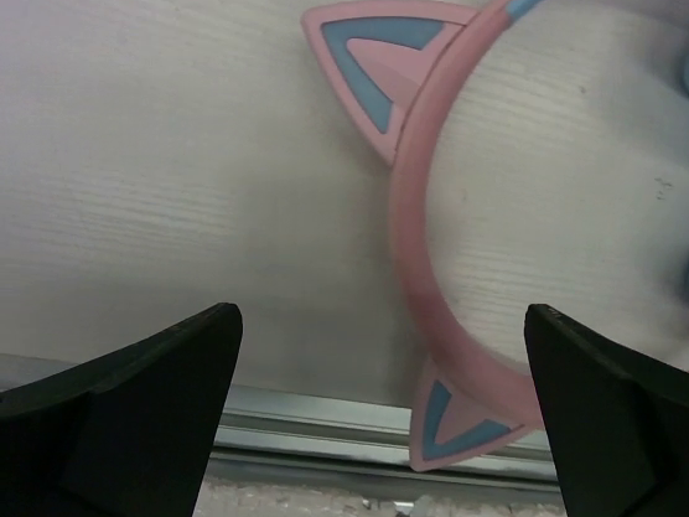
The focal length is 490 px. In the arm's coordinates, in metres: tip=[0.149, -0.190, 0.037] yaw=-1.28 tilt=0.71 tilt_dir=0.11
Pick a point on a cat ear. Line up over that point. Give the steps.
Cat ear: pixel (378, 48)
Where the gripper would land: (368, 280)
Gap right in the image ≈ 0.002 m
Gap up in the image ≈ 0.080 m
Image right, in the arm's axes = (cos(yaw), sin(yaw)) = (cos(-1.28), sin(-1.28)) = (0.287, -0.958)
Image up, in the arm's axes = (-sin(yaw), cos(yaw)) = (0.958, 0.287)
Move = gap right × image right + gap up × image up = 0.002 × (0.287, -0.958) + 0.080 × (0.958, 0.287) = (0.077, 0.021) m
Goal = tip + move = (0.149, -0.190) + (0.077, 0.021) = (0.226, -0.169) m
Distance to move = √(0.077² + 0.021²) = 0.080 m
Already lined up (within 0.02 m)? 0.080 ≥ 0.02, so no
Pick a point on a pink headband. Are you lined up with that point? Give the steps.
Pink headband: pixel (477, 406)
Where the gripper would land: (368, 280)
Gap right in the image ≈ 0.039 m
Gap up in the image ≈ -0.046 m
Image right, in the arm's axes = (cos(yaw), sin(yaw)) = (cos(-1.28), sin(-1.28)) = (0.287, -0.958)
Image up, in the arm's axes = (-sin(yaw), cos(yaw)) = (0.958, 0.287)
Move = gap right × image right + gap up × image up = 0.039 × (0.287, -0.958) + (-0.046) × (0.958, 0.287) = (-0.033, -0.051) m
Goal = tip + move = (0.149, -0.190) + (-0.033, -0.051) = (0.116, -0.241) m
Distance to move = √((-0.033)² + (-0.051)²) = 0.061 m
Lined up (within 0.02 m)? 0.061 ≥ 0.02, so no
